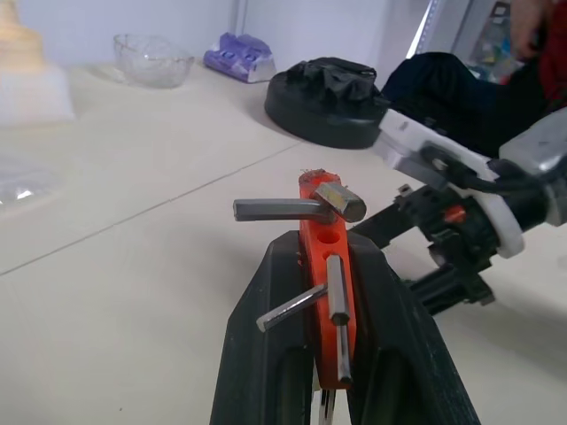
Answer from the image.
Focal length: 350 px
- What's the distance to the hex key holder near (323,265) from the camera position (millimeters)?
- From the viewpoint of this photo, the hex key holder near (323,265) is 70 millimeters away.
